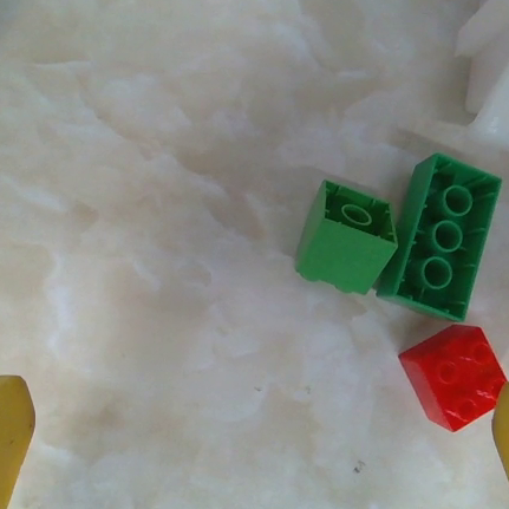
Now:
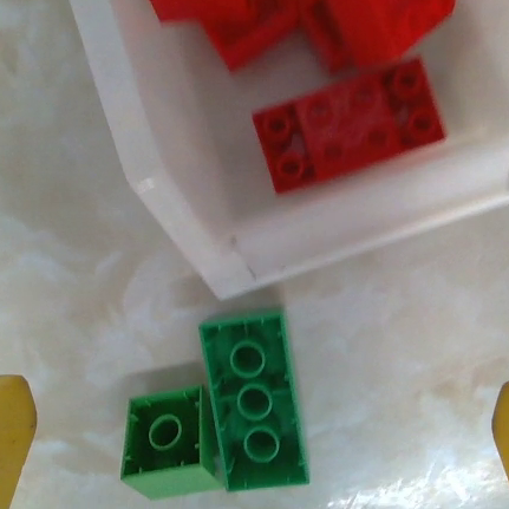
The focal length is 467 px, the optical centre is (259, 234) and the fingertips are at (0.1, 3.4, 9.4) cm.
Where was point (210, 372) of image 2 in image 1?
[426, 194]
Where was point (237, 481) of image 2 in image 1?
[406, 290]
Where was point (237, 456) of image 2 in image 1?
[408, 274]
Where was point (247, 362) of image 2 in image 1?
[455, 203]
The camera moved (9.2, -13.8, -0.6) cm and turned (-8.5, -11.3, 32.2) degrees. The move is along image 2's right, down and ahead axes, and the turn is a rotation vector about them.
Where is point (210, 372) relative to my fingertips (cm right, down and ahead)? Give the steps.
Same point in image 1: (426, 194)
Lens distortion: small
With the camera's turn undone = (426, 194) rotated by (8.5, 11.3, -32.2) degrees = (468, -3)
Shift in y = -3 - 372 = -375 px
Pixels from centre = -3 - 234 = -237 px
Depth = (focal length × move down - pixels from centre × move ahead) / shift = (467 × (-13.8) - (-237) × (-0.6)) / (-375) = (-6444.6 - 142.2) / (-375) = -6586.8 / (-375) = 17.6 cm
Right of the camera = (x - centre x) × depth / focal length = (210 - 259) × 17.6 / 467 = -1.8 cm
Down from the camera = (y - centre y) × depth / focal length = (372 - 234) × 17.6 / 467 = 5.2 cm
From the fingertips = (right, down, depth) - fingertips = (-1.8, 5.2, 17.6) - (0.1, 3.4, 9.4) = (-1.9, 1.8, 8.2) cm
Between the fingers? no
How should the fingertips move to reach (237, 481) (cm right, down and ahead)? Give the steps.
Same point in image 1: (406, 290)
Lens distortion: small
With the camera's turn undone = (406, 290) rotated by (8.5, 11.3, -32.2) degrees = (500, 104)
Shift in y = 104 - 481 = -377 px
Pixels from centre = 104 - 234 = -130 px
Depth = (focal length × move down - pixels from centre × move ahead) / shift = (467 × (-13.8) - (-130) × (-0.6)) / (-377) = (-6444.6 - 78) / (-377) = -6522.6 / (-377) = 17.3 cm
Right of the camera ≈ -0.8 cm
Down from the camera ≈ 9.3 cm
From the fingertips = (right, down, depth) - fingertips = (-0.8, 9.3, 17.3) - (0.1, 3.4, 9.4) = (-0.9, 5.9, 7.9) cm
Between the fingers? no
